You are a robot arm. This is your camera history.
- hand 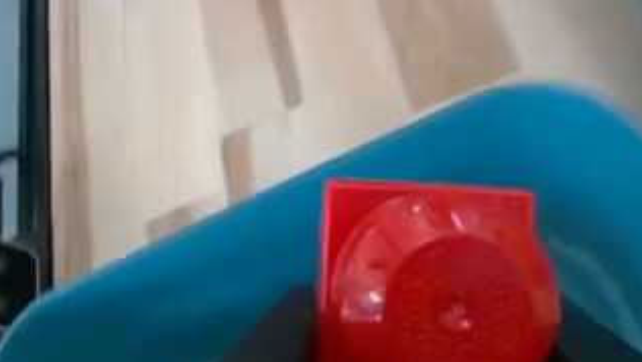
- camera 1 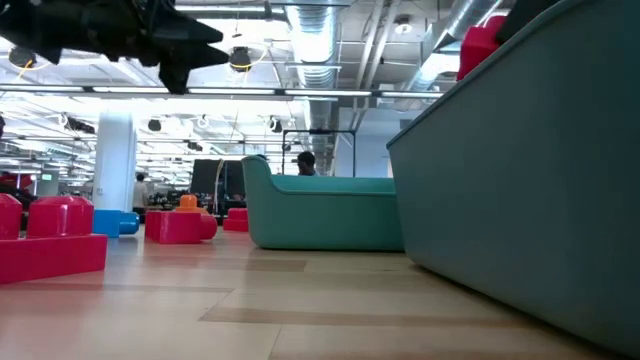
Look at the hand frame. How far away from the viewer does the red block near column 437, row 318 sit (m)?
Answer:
0.074
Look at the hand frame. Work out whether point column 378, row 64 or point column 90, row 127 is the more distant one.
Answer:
point column 90, row 127
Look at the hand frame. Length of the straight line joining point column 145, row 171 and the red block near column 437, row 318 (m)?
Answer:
0.261
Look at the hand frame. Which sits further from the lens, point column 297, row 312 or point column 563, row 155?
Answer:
point column 563, row 155
